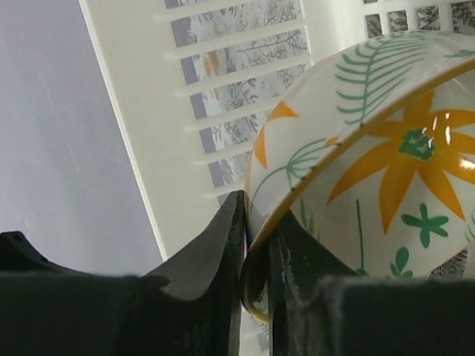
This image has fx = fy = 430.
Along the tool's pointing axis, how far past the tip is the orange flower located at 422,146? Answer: 2.8 centimetres
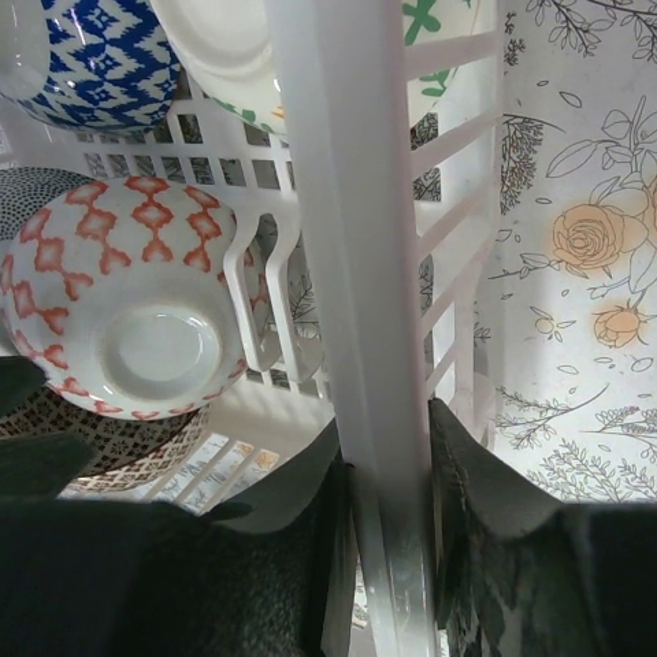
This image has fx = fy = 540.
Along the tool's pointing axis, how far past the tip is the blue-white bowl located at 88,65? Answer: 13.6 centimetres
